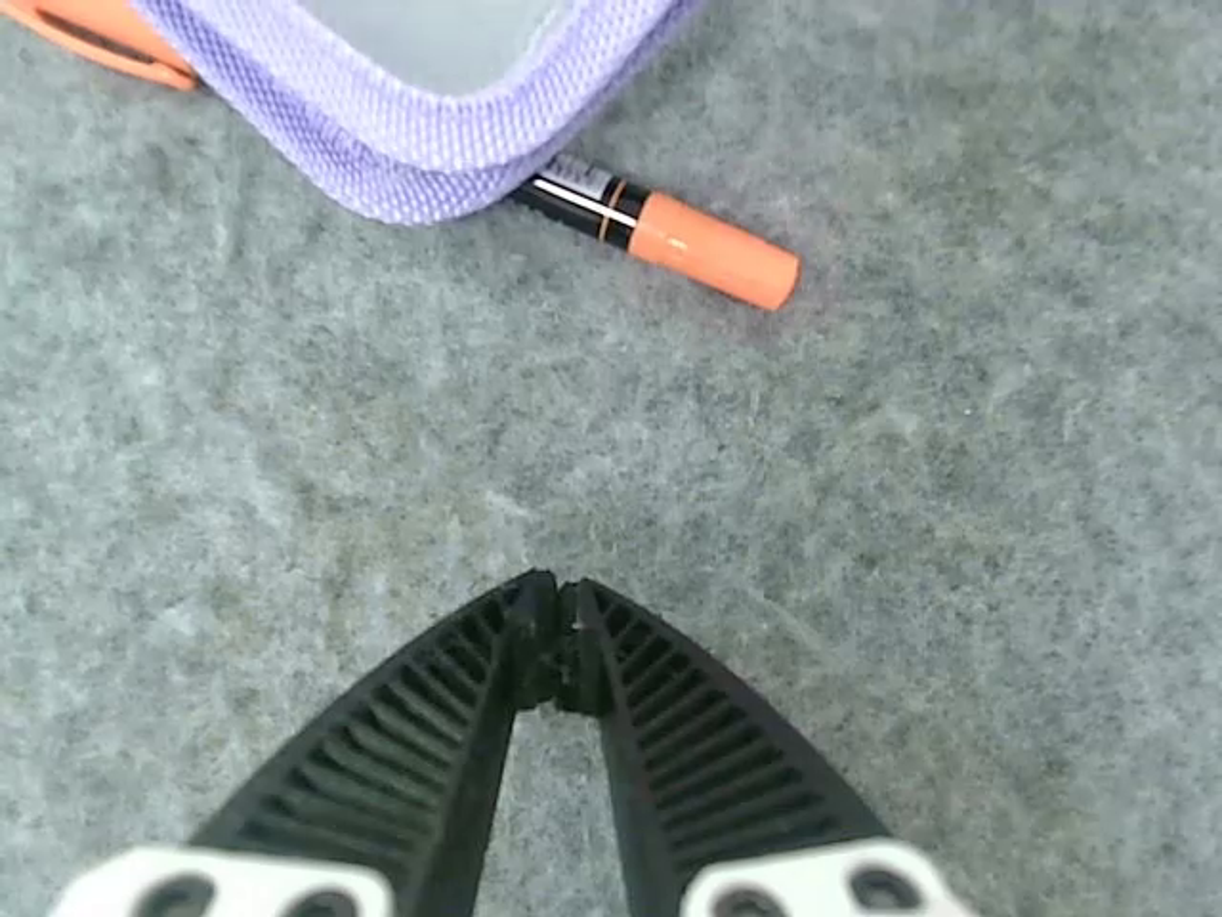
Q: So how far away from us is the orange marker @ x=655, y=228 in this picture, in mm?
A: 146 mm
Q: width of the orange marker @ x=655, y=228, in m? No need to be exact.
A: 0.01 m
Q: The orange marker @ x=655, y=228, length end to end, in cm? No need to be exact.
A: 5 cm
